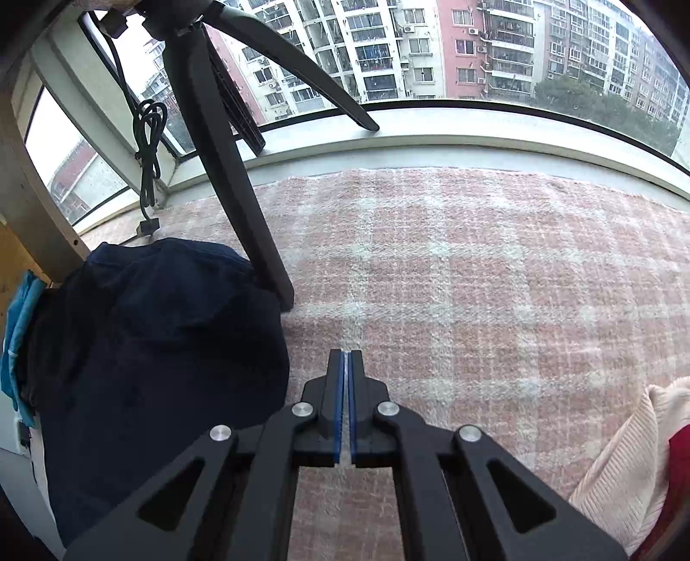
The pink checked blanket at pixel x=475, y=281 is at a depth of 13.6 cm.
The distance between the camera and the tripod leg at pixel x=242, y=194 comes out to 10.9 cm.
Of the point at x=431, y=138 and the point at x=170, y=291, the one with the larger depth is the point at x=431, y=138.
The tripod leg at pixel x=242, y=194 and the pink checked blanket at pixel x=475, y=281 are 12.8 cm apart.
